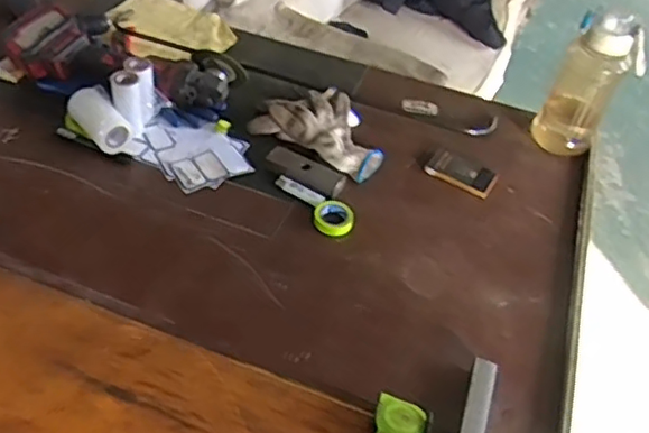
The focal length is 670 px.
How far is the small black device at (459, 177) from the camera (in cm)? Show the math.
Endpoints: (426, 157), (493, 187)
Actual size ≈ 11.4 cm
Size in pixels = √((493 − 426)² + (187 − 157)²) = 73 px
Distance from the camera = focal length × actual size ÷ size in pixels = 670 × 11.4 ÷ 73 = 104.6 cm
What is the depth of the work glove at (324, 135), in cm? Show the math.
Endpoints: (264, 102), (383, 157)
Actual size ≈ 21.0 cm
Size in pixels = √((383 − 264)² + (157 − 102)²) = 131 px
Distance from the camera = focal length × actual size ÷ size in pixels = 670 × 21.0 ÷ 131 = 107.4 cm
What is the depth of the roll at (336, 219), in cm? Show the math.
Endpoints: (312, 219), (354, 219)
Actual size ≈ 5.9 cm
Size in pixels = 354 − 312 = 42 px
Distance from the camera = focal length × actual size ÷ size in pixels = 670 × 5.9 ÷ 42 = 94.1 cm
